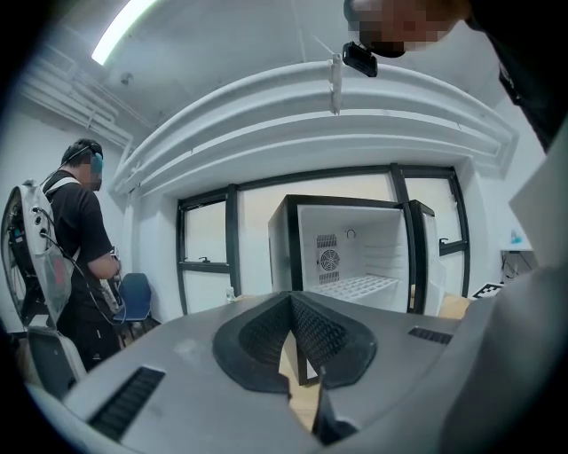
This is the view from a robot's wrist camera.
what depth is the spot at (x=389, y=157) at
~3 ft

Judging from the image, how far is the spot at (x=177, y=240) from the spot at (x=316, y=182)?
~6 ft

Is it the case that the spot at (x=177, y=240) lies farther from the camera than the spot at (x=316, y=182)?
yep

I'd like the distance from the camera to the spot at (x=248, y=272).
~4 ft

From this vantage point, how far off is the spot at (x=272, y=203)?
~4 ft

